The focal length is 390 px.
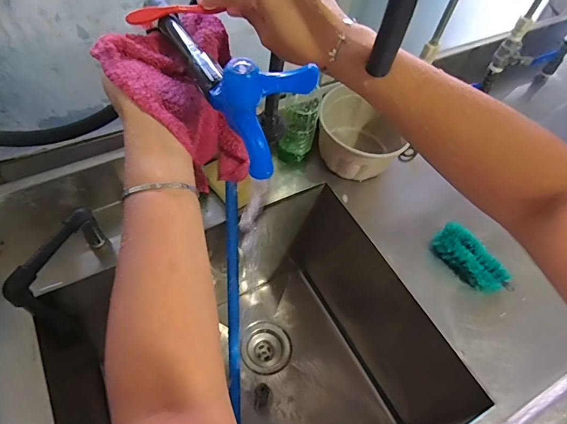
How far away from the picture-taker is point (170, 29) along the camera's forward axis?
0.357 metres

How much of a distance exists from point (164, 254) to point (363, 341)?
73.8 centimetres

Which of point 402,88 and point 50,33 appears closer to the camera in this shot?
point 402,88

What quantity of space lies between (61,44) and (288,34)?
42.0 centimetres

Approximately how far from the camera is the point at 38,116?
629 mm

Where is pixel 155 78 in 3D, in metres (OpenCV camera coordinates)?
(-0.111, -0.116, 0.331)

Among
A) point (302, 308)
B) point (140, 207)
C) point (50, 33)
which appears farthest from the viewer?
point (302, 308)

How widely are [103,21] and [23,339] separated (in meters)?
0.485

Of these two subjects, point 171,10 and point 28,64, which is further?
point 28,64

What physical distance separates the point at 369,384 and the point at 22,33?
2.995 ft

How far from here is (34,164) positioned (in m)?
0.695

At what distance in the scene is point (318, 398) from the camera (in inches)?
34.12

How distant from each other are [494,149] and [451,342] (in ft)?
1.253

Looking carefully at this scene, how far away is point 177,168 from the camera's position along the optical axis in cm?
32.2

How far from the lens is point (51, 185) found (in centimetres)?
57.9

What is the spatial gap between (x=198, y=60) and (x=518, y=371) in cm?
59.7

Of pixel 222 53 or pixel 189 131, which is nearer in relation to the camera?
pixel 189 131

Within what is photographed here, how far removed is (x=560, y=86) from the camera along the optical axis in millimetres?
1026

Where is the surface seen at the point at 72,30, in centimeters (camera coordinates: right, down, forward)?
(-31.1, -26.7, 55.5)

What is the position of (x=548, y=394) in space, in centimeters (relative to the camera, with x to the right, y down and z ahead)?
(36.0, 24.9, 56.1)

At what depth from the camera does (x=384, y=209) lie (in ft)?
2.426

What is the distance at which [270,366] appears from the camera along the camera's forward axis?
89.5 cm

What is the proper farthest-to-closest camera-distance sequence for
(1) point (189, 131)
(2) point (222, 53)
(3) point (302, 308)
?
(3) point (302, 308)
(2) point (222, 53)
(1) point (189, 131)
